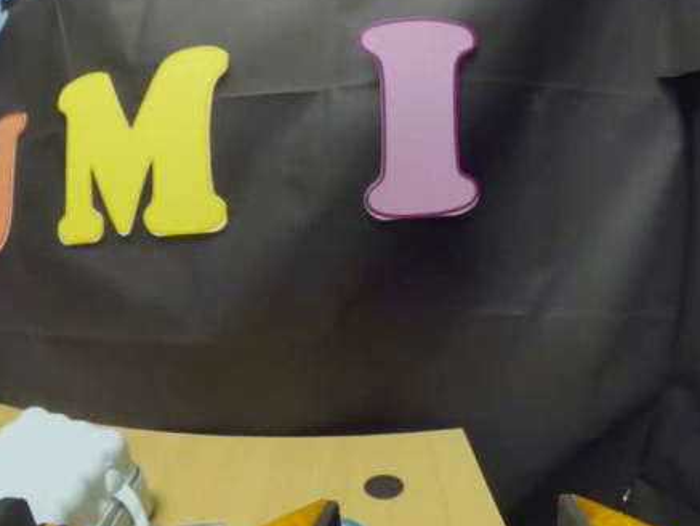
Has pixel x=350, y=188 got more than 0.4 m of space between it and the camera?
Yes.

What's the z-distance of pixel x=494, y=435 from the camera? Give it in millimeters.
Estimated at 834 mm.

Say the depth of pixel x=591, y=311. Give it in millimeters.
Its depth is about 808 mm.

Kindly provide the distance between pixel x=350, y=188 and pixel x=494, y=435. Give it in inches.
That's roughly 20.6 in.

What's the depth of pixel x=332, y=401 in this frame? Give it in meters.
0.814 m from the camera.

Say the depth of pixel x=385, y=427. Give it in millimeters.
Its depth is about 824 mm.

